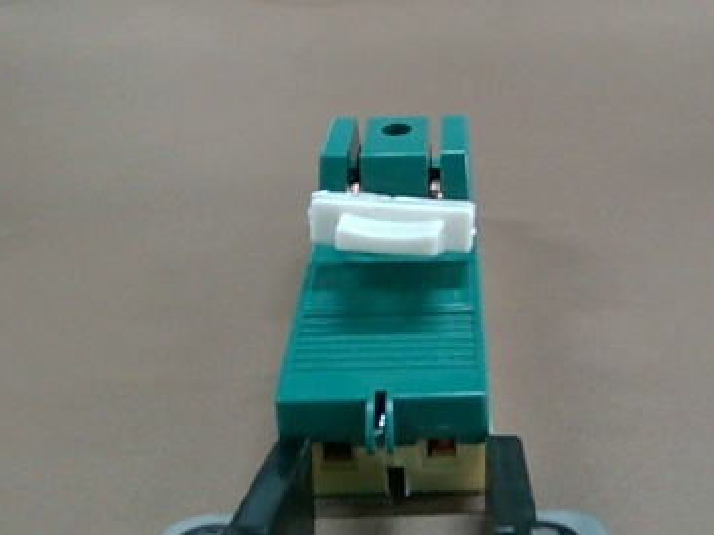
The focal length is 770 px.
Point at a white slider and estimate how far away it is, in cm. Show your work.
Pixel: (350, 222)
Edge pixels: (308, 219), (475, 231)
Span in pixels = sqrt((475 - 308)^2 + (231 - 219)^2) = 167 px
Actual span: about 3.9 cm
Depth = focal length * actual span / span in pixels = 770 * 3.9 / 167 = 18.0 cm
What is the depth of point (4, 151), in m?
0.328
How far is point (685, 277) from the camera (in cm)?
23.5
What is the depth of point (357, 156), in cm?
22.0
